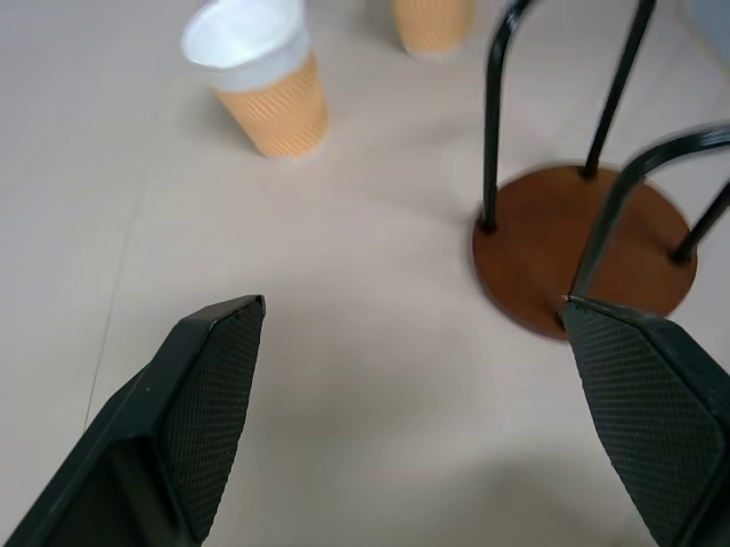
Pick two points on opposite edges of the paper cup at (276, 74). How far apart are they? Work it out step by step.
Physical size ≈ 6.2 cm
Edge pixels: (215, 89), (316, 66)
Size in the image = √((316 − 215)² + (89 − 66)²) = 104 px
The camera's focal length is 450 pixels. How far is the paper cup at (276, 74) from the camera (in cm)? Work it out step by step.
Depth = focal length × physical size / size in the image = 450 × 6.2 / 104 = 26.8 cm
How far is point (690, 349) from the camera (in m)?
0.070
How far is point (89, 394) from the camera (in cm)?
25.9
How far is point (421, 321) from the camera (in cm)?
23.4
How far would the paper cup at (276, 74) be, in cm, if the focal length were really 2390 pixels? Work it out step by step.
Depth = focal length × physical size / size in the image = 2390 × 6.2 / 104 = 142.5 cm
